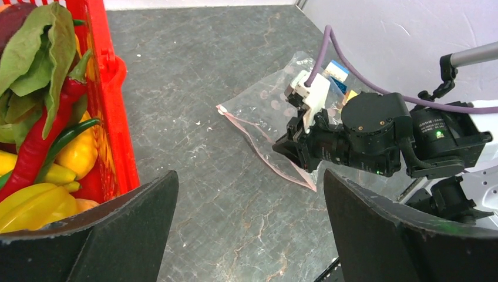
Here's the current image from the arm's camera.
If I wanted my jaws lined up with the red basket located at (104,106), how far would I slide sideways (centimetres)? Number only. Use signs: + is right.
-11.0
